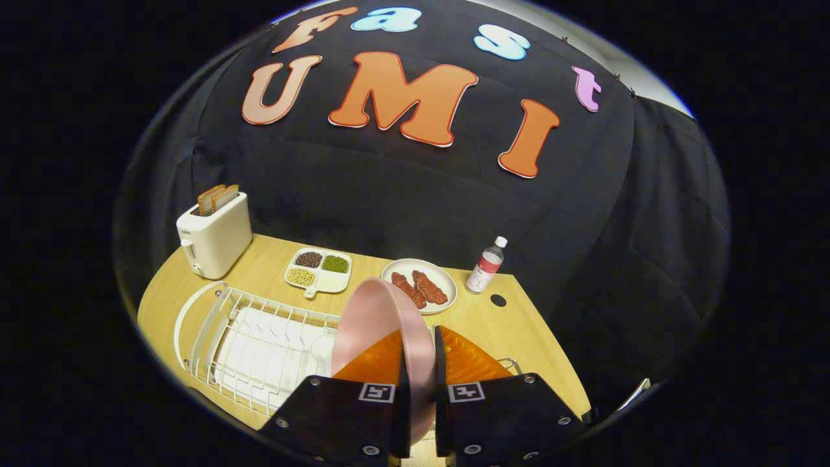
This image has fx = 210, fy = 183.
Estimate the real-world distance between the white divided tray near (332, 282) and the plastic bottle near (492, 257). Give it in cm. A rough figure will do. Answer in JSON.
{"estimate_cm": 38}
